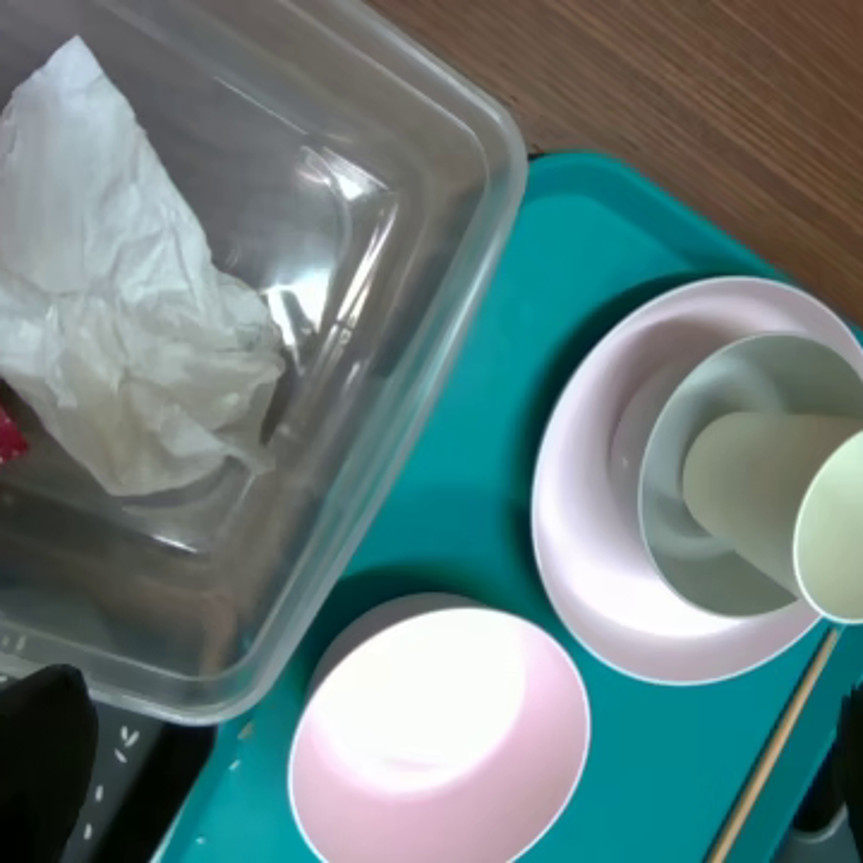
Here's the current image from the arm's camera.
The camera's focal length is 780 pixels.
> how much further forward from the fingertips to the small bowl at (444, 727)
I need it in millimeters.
Approximately 175 mm
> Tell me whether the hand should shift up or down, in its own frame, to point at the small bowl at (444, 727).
Down
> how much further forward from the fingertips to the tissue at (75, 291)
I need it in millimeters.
Approximately 164 mm
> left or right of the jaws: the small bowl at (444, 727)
Left
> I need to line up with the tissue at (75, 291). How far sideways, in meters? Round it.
0.12 m to the left
